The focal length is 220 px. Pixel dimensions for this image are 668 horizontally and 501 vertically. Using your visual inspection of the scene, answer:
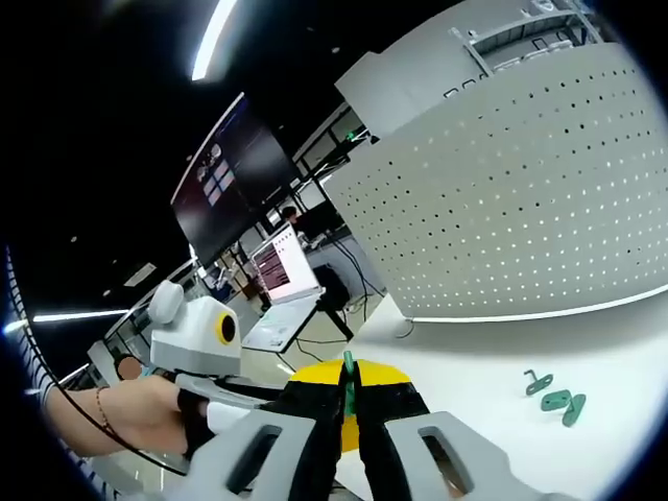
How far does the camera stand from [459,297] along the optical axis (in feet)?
1.22

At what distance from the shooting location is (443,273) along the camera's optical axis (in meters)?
0.37

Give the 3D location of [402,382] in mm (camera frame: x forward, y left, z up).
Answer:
(78, -22, -51)

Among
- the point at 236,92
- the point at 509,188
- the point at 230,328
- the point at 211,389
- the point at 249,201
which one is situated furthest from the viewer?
the point at 236,92

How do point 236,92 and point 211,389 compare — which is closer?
point 211,389

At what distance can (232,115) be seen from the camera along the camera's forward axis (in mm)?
489

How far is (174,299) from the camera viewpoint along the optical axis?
13.0cm

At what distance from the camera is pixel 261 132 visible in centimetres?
49.4

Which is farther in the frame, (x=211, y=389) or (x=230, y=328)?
(x=230, y=328)

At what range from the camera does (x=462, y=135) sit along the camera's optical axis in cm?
22.0

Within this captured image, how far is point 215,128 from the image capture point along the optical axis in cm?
51.9

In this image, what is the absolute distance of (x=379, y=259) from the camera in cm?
45.5

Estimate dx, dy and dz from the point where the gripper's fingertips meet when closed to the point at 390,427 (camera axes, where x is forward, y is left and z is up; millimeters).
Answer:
(-79, -1, 6)

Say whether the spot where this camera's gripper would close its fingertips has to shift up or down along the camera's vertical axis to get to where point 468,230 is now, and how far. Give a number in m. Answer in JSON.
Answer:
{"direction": "up", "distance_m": 0.094}

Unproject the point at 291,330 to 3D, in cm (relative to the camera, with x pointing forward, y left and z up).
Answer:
(59.4, 15.9, -21.2)

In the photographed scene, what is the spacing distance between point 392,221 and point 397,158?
11.5 cm

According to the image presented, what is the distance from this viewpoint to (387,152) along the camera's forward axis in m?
0.30

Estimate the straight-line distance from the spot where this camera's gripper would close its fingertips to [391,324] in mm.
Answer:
446

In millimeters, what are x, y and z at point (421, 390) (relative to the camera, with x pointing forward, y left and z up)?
(314, -127, -232)

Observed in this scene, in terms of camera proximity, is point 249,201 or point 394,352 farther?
point 249,201

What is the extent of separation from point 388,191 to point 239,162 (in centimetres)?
46.4

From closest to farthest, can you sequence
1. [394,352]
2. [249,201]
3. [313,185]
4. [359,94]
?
[394,352] → [249,201] → [359,94] → [313,185]

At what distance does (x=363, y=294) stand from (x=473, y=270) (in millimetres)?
2512

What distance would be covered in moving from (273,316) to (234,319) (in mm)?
664

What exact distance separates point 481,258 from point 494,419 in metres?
0.25

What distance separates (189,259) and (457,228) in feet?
20.93

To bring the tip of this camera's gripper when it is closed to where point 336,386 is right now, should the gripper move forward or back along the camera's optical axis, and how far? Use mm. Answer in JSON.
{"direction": "back", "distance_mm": 52}
